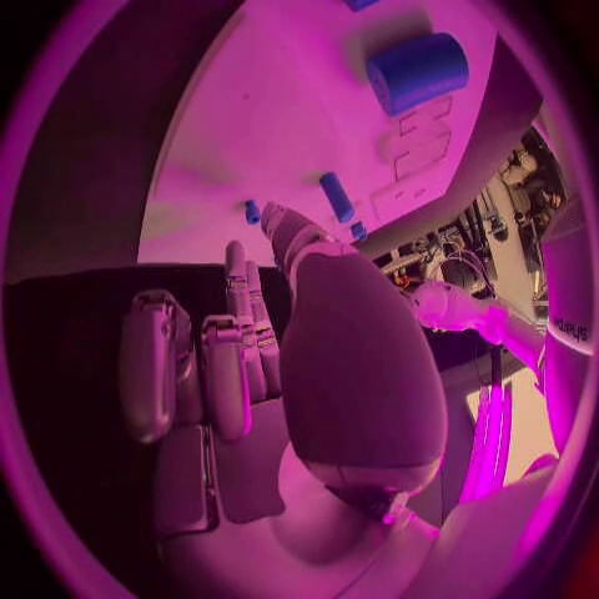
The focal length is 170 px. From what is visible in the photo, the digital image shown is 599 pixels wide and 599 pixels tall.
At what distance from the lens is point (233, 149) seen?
0.311 feet

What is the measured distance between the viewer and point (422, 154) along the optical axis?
12.1 cm

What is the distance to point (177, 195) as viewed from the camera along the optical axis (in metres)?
0.105

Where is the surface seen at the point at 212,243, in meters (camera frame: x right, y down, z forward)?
(-0.105, -0.056, 0.195)

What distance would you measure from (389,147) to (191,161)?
0.569 ft

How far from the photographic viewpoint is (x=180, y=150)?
76 millimetres

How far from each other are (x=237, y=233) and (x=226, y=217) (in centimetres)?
3.5

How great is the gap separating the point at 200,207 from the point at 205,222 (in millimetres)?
23

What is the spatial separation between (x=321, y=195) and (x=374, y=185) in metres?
0.076

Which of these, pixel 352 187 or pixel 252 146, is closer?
pixel 252 146

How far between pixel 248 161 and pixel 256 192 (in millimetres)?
35

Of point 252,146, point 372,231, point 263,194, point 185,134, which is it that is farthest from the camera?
point 372,231

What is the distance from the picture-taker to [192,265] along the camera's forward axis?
0.722ft

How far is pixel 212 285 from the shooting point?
0.256 metres

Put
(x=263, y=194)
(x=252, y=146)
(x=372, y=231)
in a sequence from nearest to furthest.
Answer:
1. (x=252, y=146)
2. (x=263, y=194)
3. (x=372, y=231)

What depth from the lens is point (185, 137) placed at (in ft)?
0.232

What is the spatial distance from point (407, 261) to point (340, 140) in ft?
5.775

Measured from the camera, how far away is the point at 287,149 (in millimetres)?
111

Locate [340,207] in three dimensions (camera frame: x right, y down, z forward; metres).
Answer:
(0.037, -0.062, 0.132)

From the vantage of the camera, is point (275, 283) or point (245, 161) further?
point (275, 283)

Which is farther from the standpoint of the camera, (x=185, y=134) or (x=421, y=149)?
(x=421, y=149)

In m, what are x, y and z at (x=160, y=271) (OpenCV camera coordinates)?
(-0.186, -0.030, 0.185)

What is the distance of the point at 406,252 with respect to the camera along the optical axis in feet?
4.986
